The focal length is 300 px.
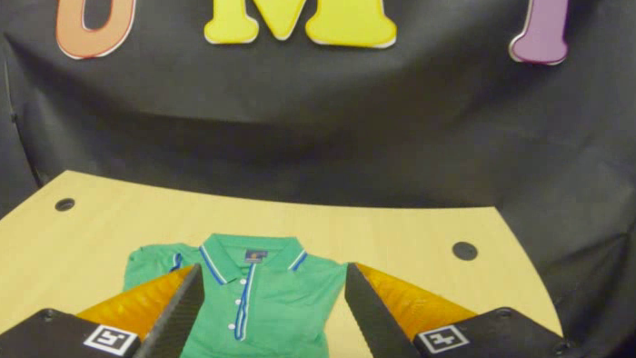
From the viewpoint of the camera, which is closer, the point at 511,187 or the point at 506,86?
the point at 506,86

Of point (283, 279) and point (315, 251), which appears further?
point (315, 251)

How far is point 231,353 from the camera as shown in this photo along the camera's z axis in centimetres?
27.6

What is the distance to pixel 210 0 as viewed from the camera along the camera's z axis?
41.2 cm

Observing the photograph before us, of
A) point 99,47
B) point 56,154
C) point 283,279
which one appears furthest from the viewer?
point 56,154

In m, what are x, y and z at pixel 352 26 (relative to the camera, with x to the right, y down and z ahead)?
(0.065, -0.267, 0.411)

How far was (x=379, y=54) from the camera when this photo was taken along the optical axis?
43.4 centimetres

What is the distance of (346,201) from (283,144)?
0.628 ft

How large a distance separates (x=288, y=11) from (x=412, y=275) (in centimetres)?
51.1

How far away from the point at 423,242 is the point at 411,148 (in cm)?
19.4

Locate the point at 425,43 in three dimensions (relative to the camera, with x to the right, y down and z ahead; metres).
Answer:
(0.179, -0.236, 0.406)

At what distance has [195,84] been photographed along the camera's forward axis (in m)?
0.511

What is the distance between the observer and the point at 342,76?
46.8 cm

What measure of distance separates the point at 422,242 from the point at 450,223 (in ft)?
0.313

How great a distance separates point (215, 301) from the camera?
35.3 centimetres

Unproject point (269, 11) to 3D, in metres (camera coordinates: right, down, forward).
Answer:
(-0.068, -0.311, 0.414)

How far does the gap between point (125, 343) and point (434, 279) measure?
448 millimetres

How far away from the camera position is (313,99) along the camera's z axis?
50.1 centimetres

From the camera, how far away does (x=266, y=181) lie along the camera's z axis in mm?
628

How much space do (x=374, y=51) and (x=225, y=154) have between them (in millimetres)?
372

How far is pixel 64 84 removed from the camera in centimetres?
52.7

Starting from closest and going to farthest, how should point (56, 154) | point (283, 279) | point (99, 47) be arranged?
point (283, 279), point (99, 47), point (56, 154)
